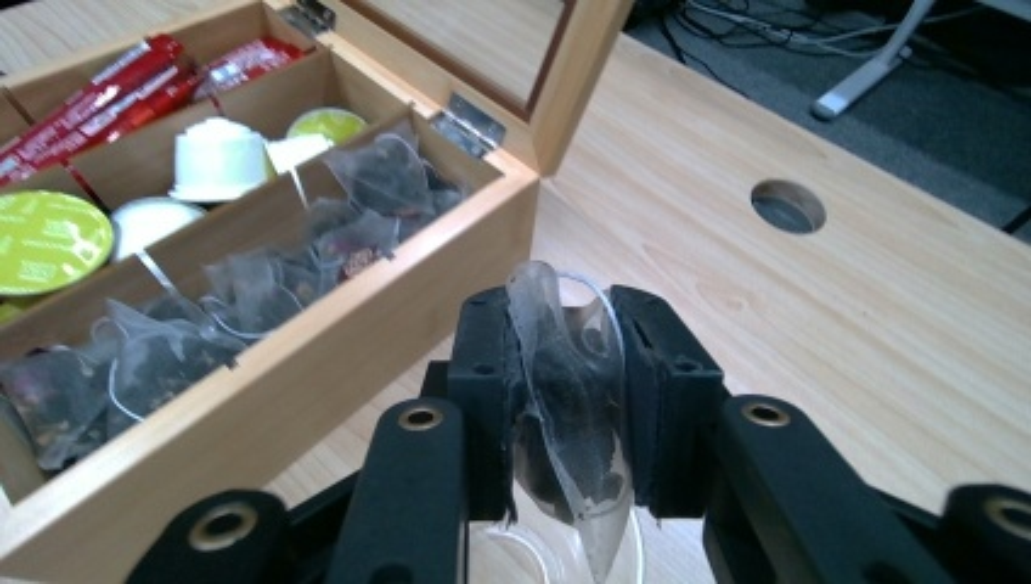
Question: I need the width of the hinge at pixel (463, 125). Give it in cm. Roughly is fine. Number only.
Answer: 2

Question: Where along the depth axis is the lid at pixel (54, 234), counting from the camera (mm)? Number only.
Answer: 216

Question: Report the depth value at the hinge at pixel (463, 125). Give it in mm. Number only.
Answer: 262

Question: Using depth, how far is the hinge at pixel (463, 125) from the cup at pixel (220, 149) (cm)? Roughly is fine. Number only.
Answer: 11

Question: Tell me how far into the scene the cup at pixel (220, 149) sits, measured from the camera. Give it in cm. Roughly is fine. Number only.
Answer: 24

